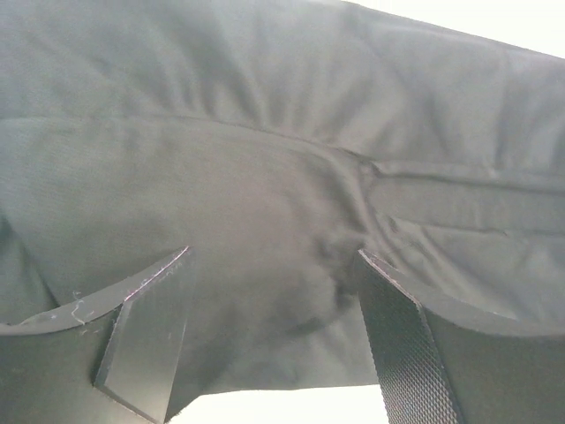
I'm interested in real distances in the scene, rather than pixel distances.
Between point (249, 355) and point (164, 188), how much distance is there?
3.82 inches

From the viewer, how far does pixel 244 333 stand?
18.3 cm

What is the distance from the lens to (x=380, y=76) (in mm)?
215

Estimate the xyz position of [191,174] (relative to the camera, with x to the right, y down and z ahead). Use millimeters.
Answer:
(-43, -21, 176)

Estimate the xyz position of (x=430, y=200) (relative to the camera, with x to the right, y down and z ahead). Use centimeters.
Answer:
(10.0, -0.9, 22.2)

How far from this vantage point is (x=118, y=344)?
79mm

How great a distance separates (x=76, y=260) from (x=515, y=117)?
29.0cm

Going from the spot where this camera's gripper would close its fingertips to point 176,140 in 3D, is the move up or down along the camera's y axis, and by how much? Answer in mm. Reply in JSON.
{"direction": "up", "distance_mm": 56}

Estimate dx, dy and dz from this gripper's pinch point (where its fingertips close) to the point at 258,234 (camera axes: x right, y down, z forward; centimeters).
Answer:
(-0.8, -0.8, 3.8)

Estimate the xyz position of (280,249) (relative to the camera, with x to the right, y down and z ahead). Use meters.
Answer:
(0.003, 0.019, 0.191)

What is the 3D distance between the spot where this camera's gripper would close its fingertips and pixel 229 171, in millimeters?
57

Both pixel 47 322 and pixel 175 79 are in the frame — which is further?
pixel 175 79

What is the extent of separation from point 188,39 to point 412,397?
0.587 ft

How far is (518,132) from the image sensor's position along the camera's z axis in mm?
246

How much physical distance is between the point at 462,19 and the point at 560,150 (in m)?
0.129

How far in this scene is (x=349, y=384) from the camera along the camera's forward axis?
20.1 cm

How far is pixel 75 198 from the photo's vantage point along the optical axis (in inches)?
6.23

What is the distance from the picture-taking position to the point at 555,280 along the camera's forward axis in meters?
0.264

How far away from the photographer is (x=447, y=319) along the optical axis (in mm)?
74

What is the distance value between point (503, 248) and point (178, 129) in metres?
0.228

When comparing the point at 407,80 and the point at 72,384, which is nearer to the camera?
the point at 72,384

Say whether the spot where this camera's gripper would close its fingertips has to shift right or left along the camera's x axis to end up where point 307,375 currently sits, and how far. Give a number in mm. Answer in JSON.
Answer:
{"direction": "right", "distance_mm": 19}

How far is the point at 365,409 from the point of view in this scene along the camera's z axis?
20.6 cm

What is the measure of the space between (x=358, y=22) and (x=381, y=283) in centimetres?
17.3

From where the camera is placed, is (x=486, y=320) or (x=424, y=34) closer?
(x=486, y=320)

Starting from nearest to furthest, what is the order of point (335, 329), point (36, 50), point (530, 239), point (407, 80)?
1. point (36, 50)
2. point (335, 329)
3. point (407, 80)
4. point (530, 239)

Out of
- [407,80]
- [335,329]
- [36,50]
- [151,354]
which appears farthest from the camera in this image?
[407,80]
